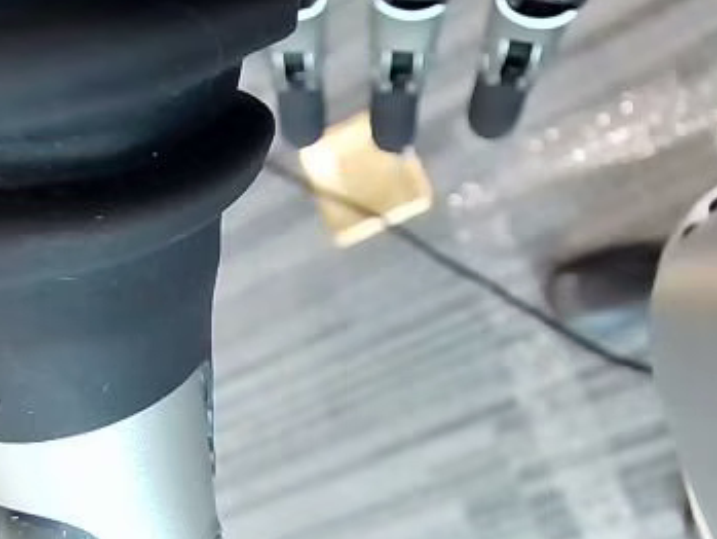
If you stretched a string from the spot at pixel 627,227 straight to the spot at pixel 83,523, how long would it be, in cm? Roughly 60.3 cm in a straight line.
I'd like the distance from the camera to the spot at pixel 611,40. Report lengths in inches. I'd estimate 22.9 in.
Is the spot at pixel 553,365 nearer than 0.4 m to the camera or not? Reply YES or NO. NO
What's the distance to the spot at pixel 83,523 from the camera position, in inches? Around 2.8 in.
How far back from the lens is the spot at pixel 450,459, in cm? Its depth is about 66.4 cm.
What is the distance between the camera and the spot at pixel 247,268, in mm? Roughly 734 mm from the viewpoint.
